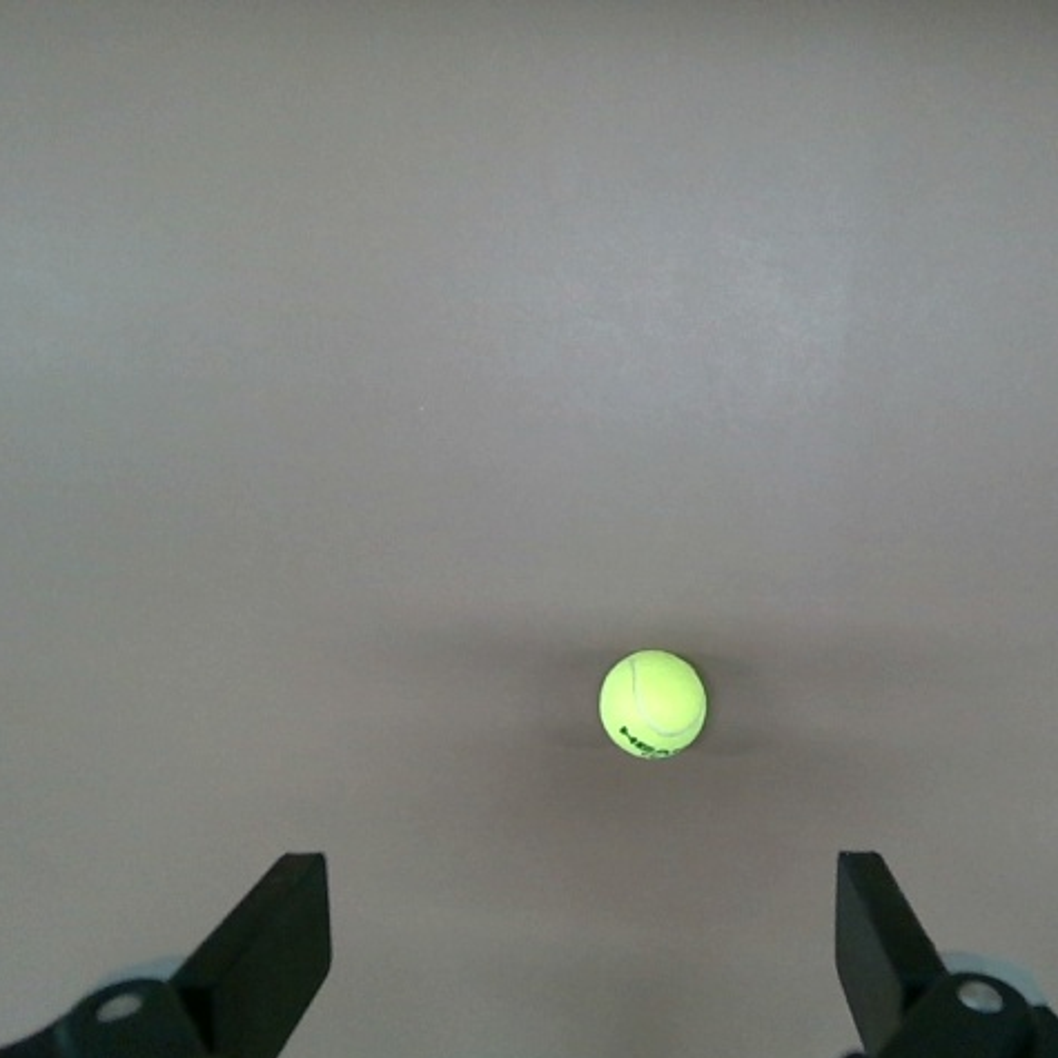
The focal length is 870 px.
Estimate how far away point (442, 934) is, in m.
0.607
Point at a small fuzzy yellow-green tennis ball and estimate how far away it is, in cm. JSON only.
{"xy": [655, 696], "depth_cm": 50.6}
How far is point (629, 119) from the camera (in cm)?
53.1
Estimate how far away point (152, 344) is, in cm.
57.1
